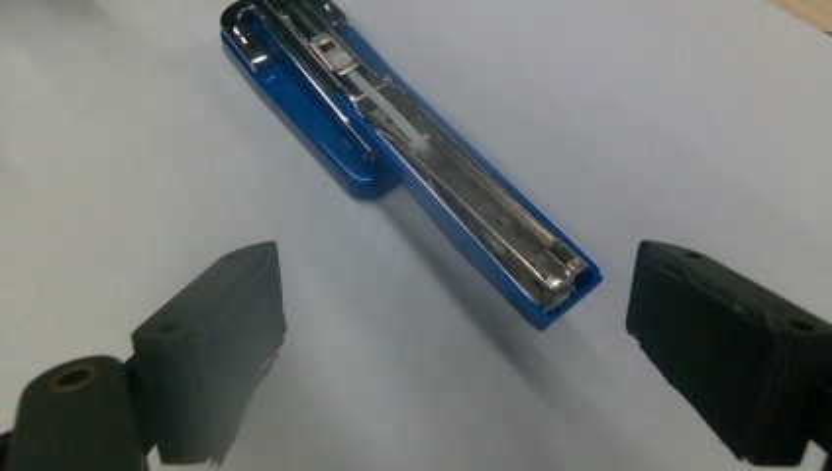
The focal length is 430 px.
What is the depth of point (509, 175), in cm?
17.9
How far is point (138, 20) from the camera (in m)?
0.233
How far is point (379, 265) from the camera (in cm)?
16.2
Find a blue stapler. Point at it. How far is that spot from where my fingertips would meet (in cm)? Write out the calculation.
Where the fingertips would meet: pixel (449, 260), depth ≈ 11.2 cm
Blue stapler: pixel (383, 142), depth ≈ 15.1 cm
Ahead = object depth − fingertip depth = 15.1 − 11.2 = 3.9 cm
Right of the fingertips ≈ -2.0 cm
Down from the fingertips ≈ -3.9 cm
Distance = √(ahead² + right² + down²) = √(3.9² + (-2.0)² + (-3.9)²) = 5.9 cm
